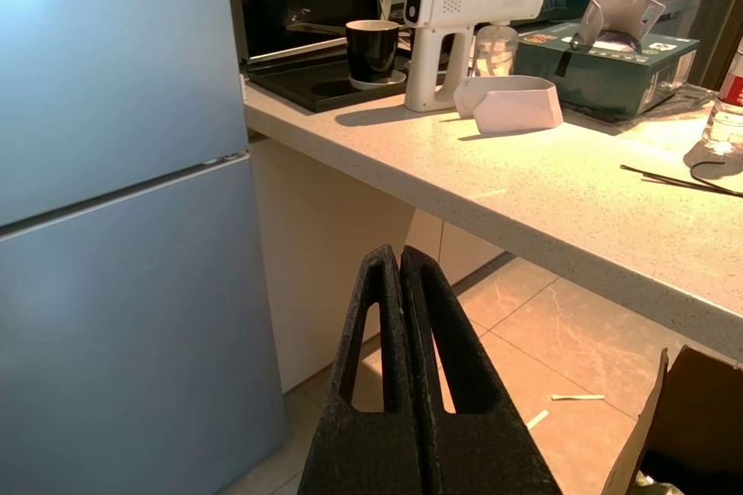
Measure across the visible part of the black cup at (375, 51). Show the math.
True size: about 8.3 cm
Opposite edges: (347, 51), (395, 51)
Size in the image = 395 - 347 = 48 px
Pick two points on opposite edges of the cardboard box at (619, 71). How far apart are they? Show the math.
True size: about 28.1 cm
Opposite edges: (516, 57), (685, 81)
Size in the image = sqrt((685 - 516)^2 + (81 - 57)^2) = 171 px
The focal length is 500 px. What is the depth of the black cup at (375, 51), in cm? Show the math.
Depth = focal length * true size / size in the image = 500 * 8.3 / 48 = 86.5 cm
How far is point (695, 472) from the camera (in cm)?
112.2
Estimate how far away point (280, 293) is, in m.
1.138
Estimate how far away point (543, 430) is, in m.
1.317
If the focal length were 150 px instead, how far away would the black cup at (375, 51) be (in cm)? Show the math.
Depth = focal length * true size / size in the image = 150 * 8.3 / 48 = 25.9 cm
